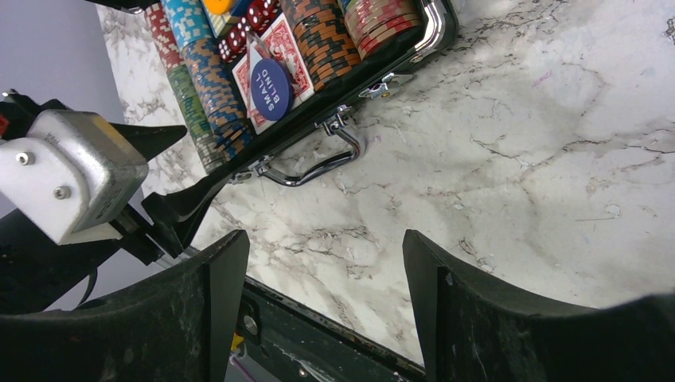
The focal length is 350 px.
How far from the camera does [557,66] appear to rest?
0.572 ft

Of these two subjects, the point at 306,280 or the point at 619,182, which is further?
the point at 306,280

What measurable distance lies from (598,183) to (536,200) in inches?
1.22

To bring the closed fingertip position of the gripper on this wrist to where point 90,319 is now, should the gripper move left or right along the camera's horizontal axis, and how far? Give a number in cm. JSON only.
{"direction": "left", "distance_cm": 3.5}

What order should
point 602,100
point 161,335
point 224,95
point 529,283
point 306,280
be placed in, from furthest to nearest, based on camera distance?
point 306,280, point 224,95, point 529,283, point 602,100, point 161,335

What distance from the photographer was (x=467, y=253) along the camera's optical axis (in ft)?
0.779

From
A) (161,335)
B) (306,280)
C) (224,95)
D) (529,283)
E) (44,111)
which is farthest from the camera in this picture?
(306,280)

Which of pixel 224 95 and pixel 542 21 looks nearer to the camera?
pixel 542 21

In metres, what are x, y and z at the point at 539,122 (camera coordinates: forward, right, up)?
(0.187, 0.109, 0.038)

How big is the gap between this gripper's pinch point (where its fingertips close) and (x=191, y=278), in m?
0.067

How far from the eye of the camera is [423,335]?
0.113 meters

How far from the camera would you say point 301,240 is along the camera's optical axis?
360 millimetres

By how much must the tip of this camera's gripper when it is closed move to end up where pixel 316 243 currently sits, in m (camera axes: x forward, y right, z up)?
(0.195, -0.018, -0.032)

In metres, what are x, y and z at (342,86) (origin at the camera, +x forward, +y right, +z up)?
(0.218, 0.002, 0.067)

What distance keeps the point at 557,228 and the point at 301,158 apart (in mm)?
212

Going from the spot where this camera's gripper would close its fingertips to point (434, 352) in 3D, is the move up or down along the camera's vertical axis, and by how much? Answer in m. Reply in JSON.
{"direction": "down", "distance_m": 0.028}

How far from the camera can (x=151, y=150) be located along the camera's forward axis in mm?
280

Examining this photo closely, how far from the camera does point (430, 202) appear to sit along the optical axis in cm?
24.6

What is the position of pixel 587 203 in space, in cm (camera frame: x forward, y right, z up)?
(18.2, 13.2, -0.5)

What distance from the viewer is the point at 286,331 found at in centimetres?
43.4

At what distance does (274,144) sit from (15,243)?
175 millimetres

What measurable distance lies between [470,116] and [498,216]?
0.212ft

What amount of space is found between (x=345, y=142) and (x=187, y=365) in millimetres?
215

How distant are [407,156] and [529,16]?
0.355 ft

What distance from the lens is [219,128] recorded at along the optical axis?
31.4 cm

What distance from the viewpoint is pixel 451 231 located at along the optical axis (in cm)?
24.1

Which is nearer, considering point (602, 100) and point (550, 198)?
point (602, 100)
